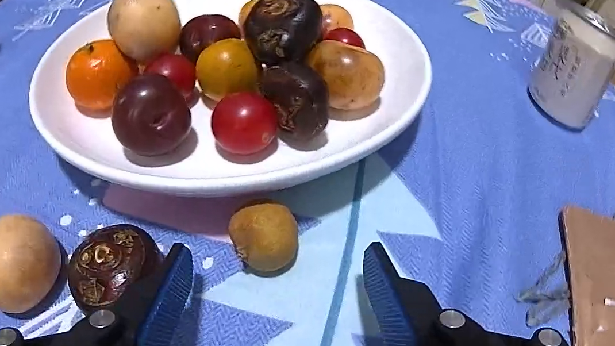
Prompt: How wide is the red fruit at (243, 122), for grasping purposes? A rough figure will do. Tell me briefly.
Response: The red fruit at (243, 122) measures 3 cm across.

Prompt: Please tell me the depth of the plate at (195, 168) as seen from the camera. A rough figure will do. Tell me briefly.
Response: The plate at (195, 168) is at a depth of 17 cm.

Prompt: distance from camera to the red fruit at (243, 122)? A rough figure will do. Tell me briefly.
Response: The red fruit at (243, 122) has a depth from the camera of 16 cm.

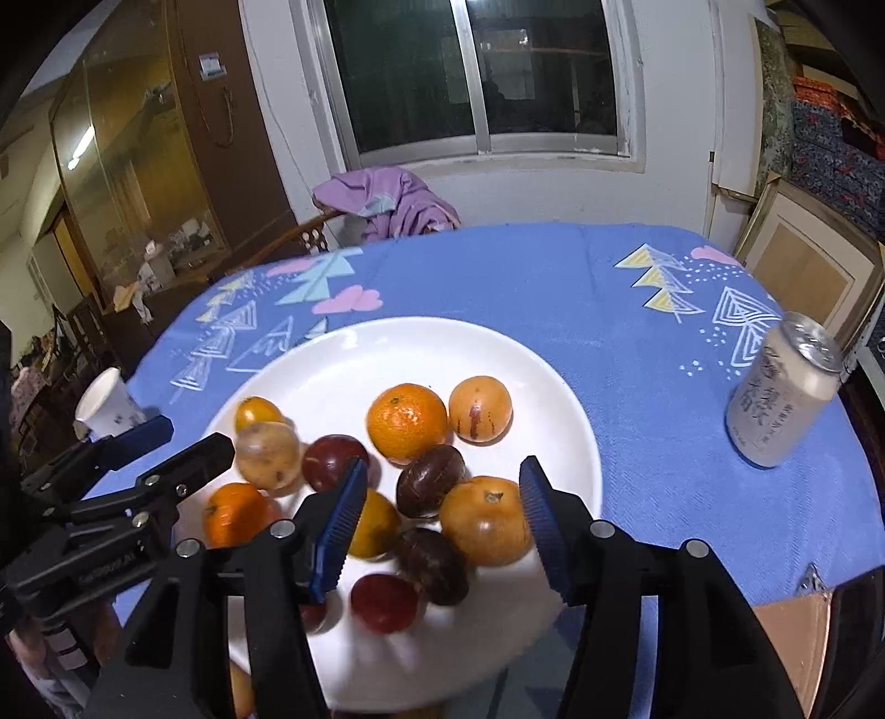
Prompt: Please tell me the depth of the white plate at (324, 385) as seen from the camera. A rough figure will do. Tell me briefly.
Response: The white plate at (324, 385) is at a depth of 26 cm.

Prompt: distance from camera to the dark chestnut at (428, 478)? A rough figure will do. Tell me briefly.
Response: The dark chestnut at (428, 478) has a depth from the camera of 15 cm.

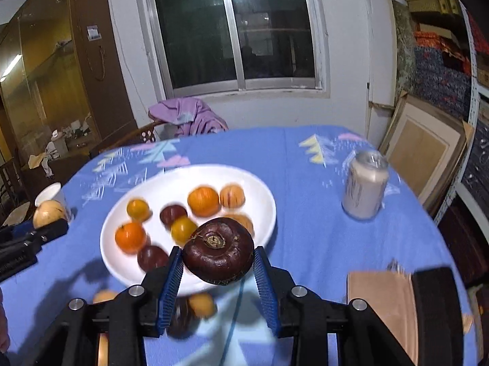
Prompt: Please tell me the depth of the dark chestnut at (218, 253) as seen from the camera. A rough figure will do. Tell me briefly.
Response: The dark chestnut at (218, 253) is at a depth of 12 cm.

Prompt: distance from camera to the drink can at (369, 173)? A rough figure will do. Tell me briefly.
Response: The drink can at (369, 173) has a depth from the camera of 22 cm.

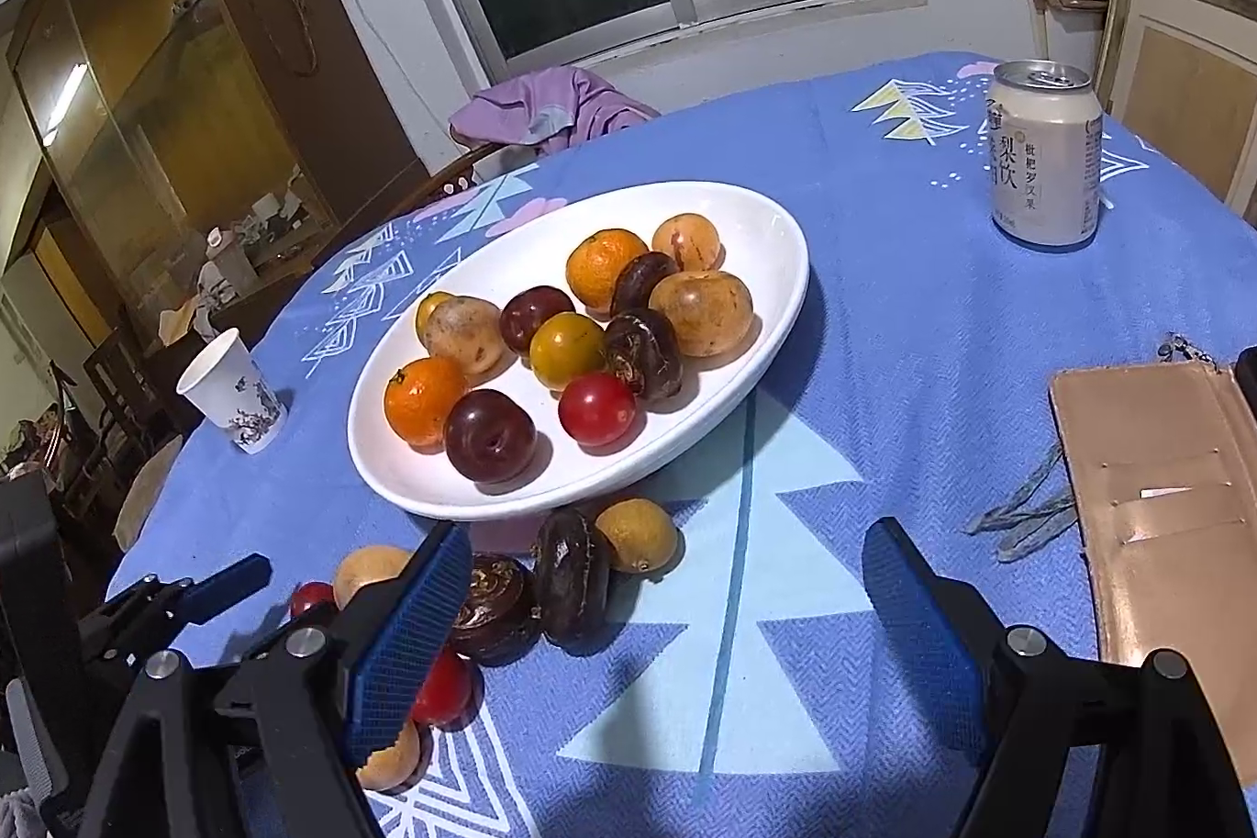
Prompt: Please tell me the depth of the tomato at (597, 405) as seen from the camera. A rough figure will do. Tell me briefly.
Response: The tomato at (597, 405) is at a depth of 22 cm.

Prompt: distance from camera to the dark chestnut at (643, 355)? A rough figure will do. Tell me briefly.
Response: The dark chestnut at (643, 355) has a depth from the camera of 22 cm.

